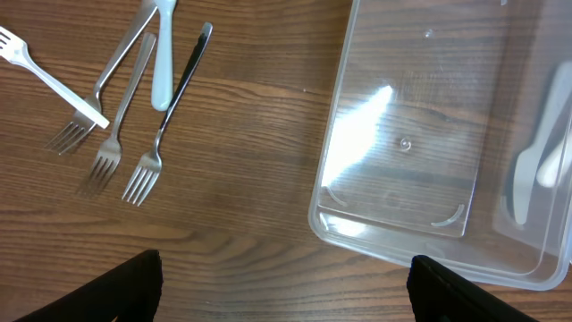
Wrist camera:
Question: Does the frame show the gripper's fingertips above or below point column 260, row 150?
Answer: Below.

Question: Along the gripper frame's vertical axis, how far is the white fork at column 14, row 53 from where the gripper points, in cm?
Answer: 4.2 cm up.

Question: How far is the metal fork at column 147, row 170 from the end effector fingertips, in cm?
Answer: 25.2 cm.

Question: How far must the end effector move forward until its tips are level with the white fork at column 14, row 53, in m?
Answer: 0.248 m.

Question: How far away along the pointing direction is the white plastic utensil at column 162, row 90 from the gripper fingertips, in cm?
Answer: 23.1 cm.

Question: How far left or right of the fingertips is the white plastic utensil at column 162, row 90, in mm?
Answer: 129 mm left.

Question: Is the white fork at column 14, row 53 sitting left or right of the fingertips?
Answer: Left.

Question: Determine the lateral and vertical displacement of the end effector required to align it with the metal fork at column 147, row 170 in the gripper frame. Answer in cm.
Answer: 14.4 cm left, 6.8 cm down.

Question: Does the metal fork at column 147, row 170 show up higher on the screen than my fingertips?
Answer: Yes.

